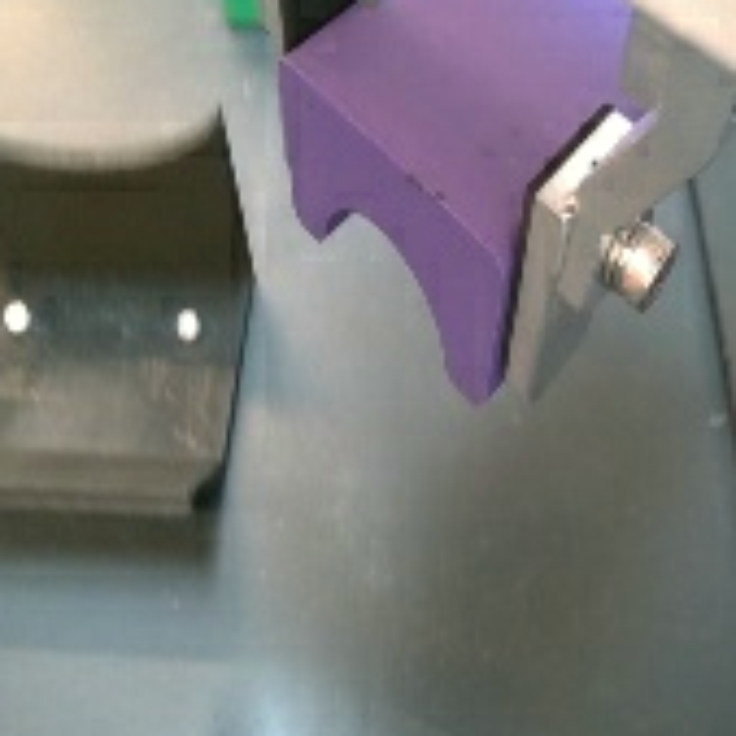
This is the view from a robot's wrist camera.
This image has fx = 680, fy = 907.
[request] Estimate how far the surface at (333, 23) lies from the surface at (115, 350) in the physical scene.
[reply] Around 18.8 centimeters
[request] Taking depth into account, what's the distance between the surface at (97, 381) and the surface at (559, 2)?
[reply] Around 22.2 centimeters
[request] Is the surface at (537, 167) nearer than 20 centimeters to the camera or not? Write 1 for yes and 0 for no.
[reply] 1
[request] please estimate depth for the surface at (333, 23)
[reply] Around 14.3 centimeters
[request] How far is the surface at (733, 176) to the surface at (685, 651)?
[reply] Around 16.6 centimeters
